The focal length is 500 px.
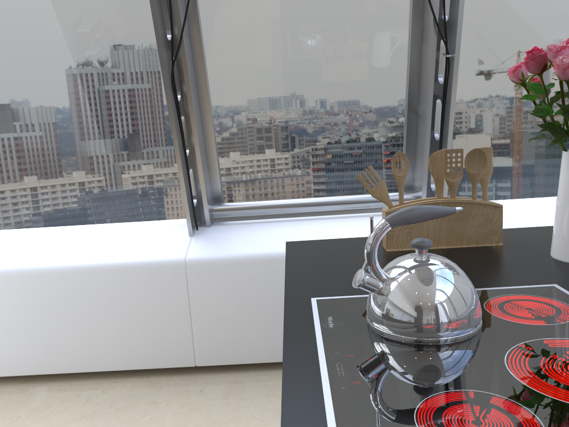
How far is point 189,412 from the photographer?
2268 mm

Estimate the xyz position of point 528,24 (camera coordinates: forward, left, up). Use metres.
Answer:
(2.51, -1.23, 0.95)

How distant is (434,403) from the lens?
27.3 inches

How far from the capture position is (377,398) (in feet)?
2.34

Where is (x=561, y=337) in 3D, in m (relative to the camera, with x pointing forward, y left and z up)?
(0.87, -0.48, -0.22)

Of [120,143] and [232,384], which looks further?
[120,143]

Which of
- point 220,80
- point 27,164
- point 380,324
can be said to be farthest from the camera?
point 27,164

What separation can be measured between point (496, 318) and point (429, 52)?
175 centimetres

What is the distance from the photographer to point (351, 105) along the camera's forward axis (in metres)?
2.69

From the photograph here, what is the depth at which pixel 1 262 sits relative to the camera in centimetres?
258

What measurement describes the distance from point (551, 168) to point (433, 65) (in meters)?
1.04

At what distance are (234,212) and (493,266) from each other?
1714 millimetres

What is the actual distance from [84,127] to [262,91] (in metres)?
1.00

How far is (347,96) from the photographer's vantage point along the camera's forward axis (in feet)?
8.75

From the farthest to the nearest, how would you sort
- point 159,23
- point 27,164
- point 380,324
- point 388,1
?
point 27,164 → point 388,1 → point 159,23 → point 380,324

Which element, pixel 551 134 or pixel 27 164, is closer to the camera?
pixel 551 134

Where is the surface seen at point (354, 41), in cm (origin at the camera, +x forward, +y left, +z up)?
(254, -36, 88)

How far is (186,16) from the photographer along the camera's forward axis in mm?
2442

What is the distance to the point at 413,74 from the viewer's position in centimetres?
259

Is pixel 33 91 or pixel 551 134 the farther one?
pixel 33 91

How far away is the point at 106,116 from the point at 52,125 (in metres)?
0.31

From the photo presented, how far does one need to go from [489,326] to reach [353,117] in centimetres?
193

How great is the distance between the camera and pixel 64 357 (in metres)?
2.59
